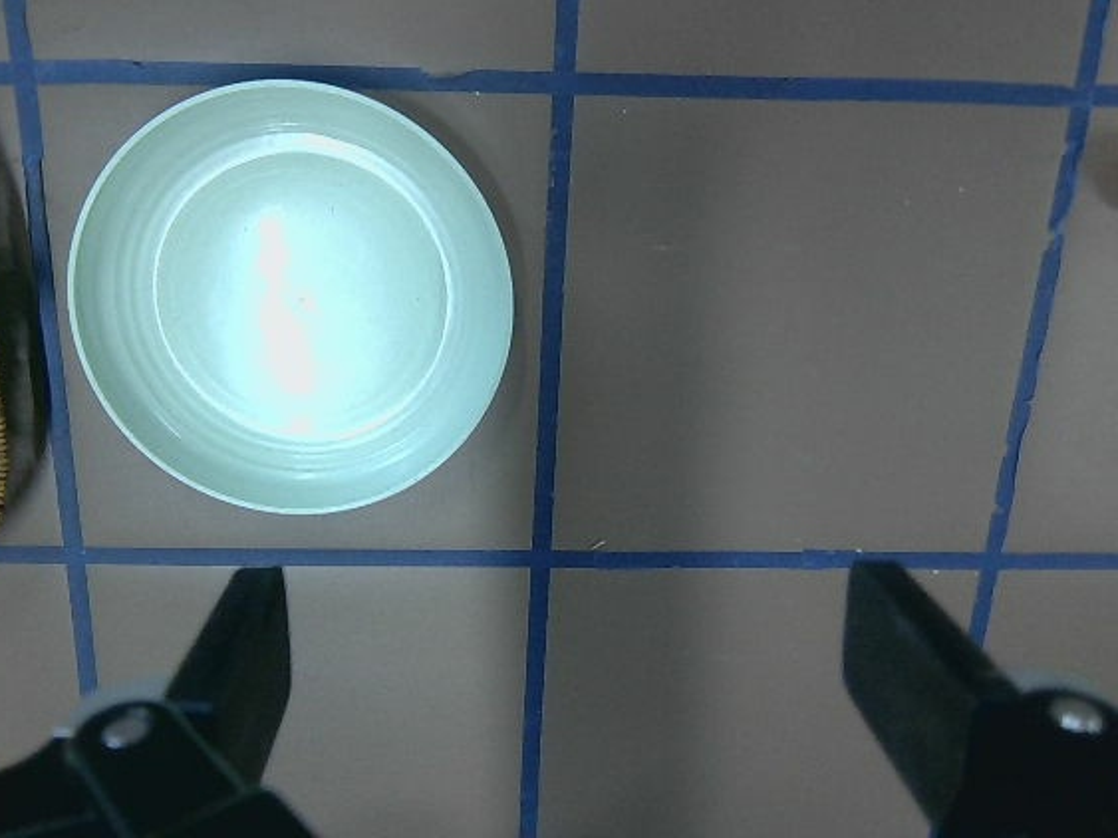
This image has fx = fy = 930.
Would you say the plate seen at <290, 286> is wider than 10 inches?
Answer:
No.
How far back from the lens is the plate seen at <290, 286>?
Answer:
16.8 inches.
